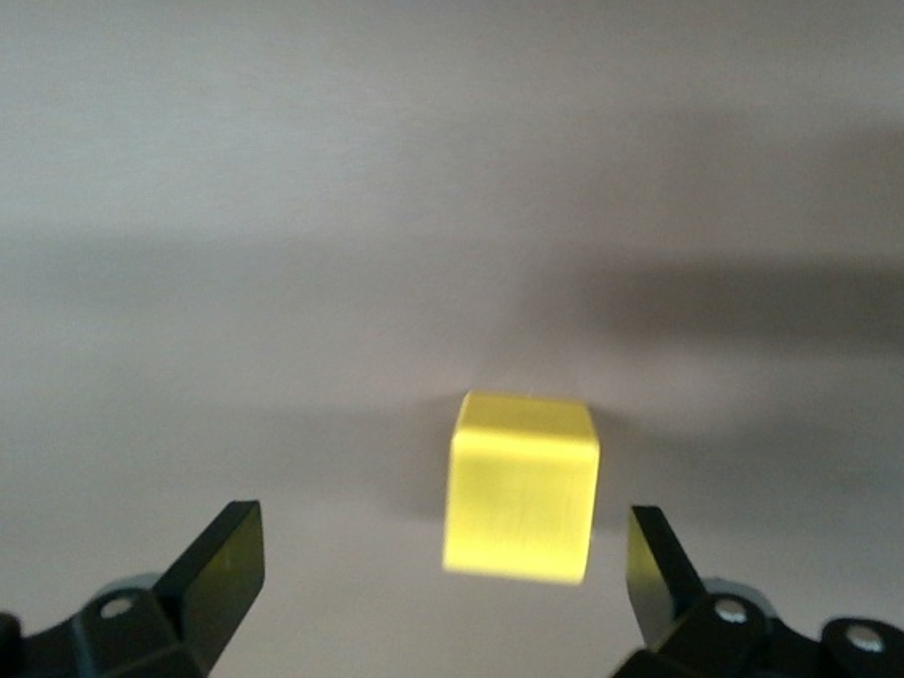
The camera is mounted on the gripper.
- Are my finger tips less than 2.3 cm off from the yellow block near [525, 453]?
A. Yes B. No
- B. No
